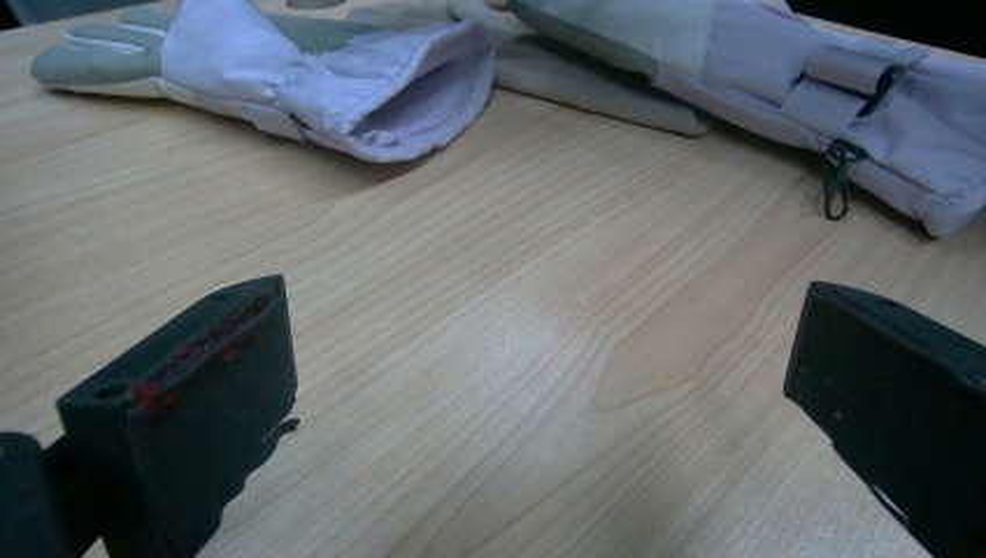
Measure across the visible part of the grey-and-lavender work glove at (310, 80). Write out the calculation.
Real size ≈ 24.1 cm
Endpoints: (44, 53), (486, 99)
Size in the image = √((486 - 44)² + (99 - 53)²) = 444 px
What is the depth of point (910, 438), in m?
0.066
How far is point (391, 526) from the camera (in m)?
0.116
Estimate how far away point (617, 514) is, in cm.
11.8
